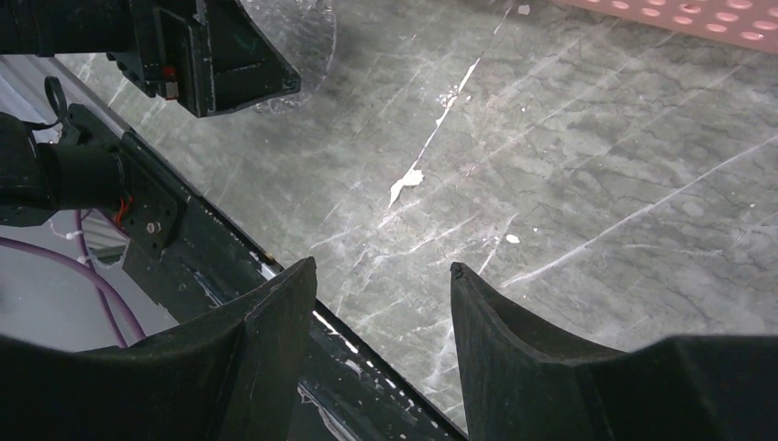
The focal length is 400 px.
[INFO] left or right from the jaws to the pink basket @ [739, 22]: right
[INFO] forward fingertip travel left to the pink basket @ [739, 22]: 11.2 centimeters
